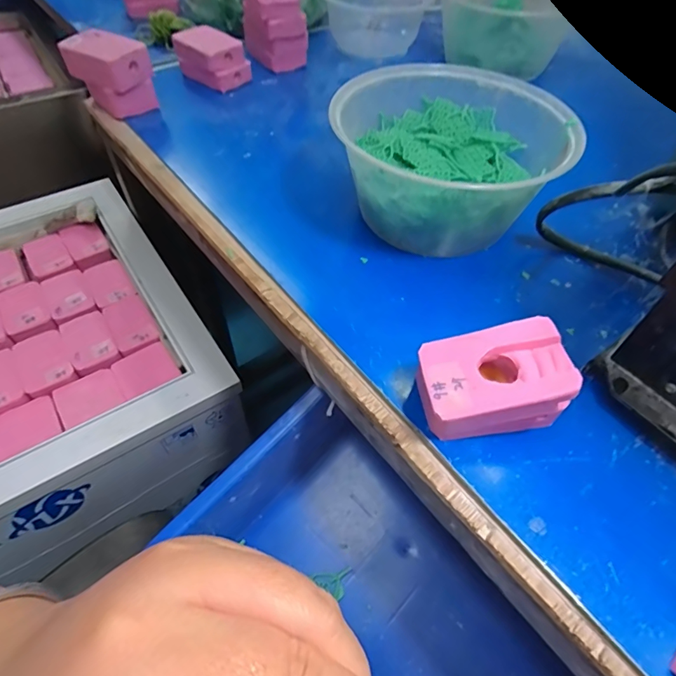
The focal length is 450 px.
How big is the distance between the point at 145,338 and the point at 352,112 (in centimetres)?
31.8

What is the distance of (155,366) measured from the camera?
1.626 feet

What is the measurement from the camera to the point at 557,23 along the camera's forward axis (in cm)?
50.1

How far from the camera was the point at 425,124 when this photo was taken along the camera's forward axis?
1.180 ft

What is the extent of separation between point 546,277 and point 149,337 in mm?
395

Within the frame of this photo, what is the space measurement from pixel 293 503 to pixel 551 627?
0.669 ft

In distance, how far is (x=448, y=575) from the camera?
0.33m

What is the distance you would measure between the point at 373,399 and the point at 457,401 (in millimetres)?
53

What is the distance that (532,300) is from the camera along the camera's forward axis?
312mm

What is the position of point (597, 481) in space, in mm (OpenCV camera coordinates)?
(133, 73, 231)

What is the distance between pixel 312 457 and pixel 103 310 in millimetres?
311

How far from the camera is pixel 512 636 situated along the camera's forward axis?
0.995ft

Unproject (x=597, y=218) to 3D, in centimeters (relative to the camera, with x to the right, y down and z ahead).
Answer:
(21.0, -9.6, 36.7)

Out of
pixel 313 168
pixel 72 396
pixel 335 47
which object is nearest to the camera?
pixel 313 168

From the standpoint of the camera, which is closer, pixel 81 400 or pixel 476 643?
pixel 476 643

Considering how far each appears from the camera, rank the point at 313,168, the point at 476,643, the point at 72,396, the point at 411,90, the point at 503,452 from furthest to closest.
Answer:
the point at 72,396, the point at 313,168, the point at 411,90, the point at 476,643, the point at 503,452

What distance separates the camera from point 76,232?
586mm

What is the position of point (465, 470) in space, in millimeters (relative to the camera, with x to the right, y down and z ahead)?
(65, 68, 232)

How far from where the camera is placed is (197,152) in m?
0.41

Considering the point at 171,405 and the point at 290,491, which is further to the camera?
the point at 171,405

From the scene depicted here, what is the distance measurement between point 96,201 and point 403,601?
1.931ft

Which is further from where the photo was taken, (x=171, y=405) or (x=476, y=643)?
(x=171, y=405)

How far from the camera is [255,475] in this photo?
0.33m
